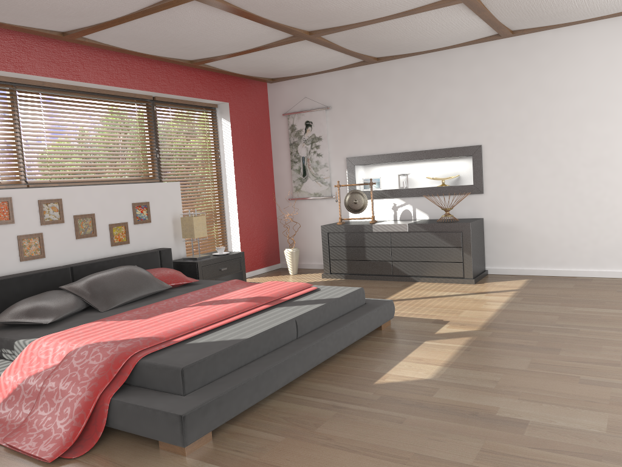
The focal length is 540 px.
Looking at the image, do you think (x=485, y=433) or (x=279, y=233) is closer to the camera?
(x=485, y=433)

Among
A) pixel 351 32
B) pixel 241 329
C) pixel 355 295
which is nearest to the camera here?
pixel 241 329

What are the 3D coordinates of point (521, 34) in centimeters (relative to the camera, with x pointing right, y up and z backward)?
(201, 189, -514)

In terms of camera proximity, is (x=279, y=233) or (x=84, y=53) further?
(x=279, y=233)

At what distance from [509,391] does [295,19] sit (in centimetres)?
303

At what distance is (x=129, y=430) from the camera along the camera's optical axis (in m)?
2.38

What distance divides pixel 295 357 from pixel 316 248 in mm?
4012

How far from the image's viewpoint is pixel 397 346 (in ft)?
11.5

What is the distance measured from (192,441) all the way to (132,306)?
178cm

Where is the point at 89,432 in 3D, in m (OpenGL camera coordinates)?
(-0.99, -0.89, -2.40)

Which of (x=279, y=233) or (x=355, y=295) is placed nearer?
(x=355, y=295)

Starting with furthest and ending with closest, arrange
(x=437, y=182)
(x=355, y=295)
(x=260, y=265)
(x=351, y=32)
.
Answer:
(x=260, y=265)
(x=437, y=182)
(x=351, y=32)
(x=355, y=295)

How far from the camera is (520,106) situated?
5416 mm

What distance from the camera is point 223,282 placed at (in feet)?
14.1

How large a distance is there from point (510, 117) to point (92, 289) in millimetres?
4245

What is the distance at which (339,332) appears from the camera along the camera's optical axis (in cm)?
331

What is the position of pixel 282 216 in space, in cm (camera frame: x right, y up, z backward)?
(-38, 22, -710)

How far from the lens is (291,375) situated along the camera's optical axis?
2.86m

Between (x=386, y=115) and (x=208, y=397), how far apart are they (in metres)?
4.53

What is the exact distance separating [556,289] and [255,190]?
363 cm

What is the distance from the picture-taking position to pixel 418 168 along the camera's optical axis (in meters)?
6.31

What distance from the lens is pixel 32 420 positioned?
2.51m

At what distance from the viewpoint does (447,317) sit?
412cm
